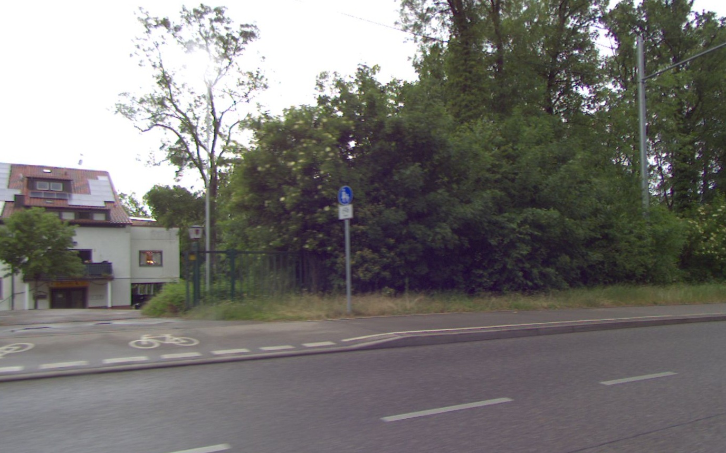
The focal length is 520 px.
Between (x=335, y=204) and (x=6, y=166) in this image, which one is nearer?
(x=335, y=204)

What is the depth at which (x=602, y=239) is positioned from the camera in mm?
19604

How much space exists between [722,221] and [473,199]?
927 inches

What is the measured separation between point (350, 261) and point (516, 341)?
651 centimetres

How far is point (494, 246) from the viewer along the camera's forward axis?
53.2 ft

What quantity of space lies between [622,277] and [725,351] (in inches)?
487

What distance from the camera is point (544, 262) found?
17.7 metres

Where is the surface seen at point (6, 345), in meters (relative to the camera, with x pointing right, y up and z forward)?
(-5.05, -1.62, 7.17)

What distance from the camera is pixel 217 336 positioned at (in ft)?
27.2

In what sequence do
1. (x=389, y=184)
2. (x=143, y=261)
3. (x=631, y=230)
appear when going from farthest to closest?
(x=143, y=261)
(x=631, y=230)
(x=389, y=184)

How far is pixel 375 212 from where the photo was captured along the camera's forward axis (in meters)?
14.8

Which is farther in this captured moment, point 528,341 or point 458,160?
point 458,160

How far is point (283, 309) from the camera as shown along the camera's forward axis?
11.5 meters

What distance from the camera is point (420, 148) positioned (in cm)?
1533

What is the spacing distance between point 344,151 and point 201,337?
9008mm

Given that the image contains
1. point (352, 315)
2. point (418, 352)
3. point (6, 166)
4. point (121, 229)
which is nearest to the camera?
point (418, 352)

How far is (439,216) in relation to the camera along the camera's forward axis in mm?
15140

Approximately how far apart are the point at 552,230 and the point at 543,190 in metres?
1.48

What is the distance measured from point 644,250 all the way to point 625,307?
826 cm

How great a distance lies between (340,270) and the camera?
14866 millimetres

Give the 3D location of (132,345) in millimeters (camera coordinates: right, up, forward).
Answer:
(-3309, -1639, 7306)

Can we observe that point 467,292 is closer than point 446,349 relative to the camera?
No

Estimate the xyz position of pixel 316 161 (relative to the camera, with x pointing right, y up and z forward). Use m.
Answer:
(-1.29, 1.73, 14.55)
